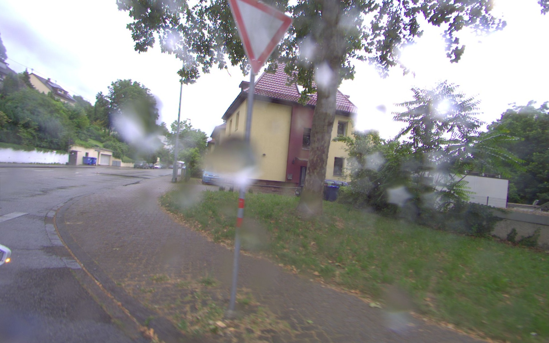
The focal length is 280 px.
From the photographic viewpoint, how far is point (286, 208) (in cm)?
847

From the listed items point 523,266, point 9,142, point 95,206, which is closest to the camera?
point 523,266

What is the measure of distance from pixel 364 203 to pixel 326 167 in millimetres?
7086

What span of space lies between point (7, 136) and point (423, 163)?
34.4m

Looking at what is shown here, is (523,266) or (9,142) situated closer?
(523,266)

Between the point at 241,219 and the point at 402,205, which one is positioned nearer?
the point at 241,219

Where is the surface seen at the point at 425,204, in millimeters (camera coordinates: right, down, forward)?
(5347, 865, 10079)

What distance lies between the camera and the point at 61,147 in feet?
118

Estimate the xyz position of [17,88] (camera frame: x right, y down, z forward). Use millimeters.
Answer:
(-37995, -12864, 41585)

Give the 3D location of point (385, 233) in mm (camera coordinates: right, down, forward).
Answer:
(2806, 1323, 7200)

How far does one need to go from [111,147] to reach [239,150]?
50.1m

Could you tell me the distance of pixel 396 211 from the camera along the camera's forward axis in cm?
1175

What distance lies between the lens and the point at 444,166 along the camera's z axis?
431 inches

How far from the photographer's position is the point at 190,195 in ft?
37.2

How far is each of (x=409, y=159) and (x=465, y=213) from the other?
2.52 meters

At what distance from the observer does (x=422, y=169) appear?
397 inches

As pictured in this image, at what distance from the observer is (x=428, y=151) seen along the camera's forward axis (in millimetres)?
10809

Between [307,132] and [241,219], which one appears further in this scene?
[307,132]

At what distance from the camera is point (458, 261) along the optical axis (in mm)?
5293

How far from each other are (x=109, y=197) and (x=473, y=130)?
13.0m

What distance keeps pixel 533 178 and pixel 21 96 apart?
197ft

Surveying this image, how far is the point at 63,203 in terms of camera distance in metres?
7.95

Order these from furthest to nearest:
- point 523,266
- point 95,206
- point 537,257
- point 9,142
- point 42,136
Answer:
point 42,136 > point 9,142 > point 95,206 > point 537,257 > point 523,266
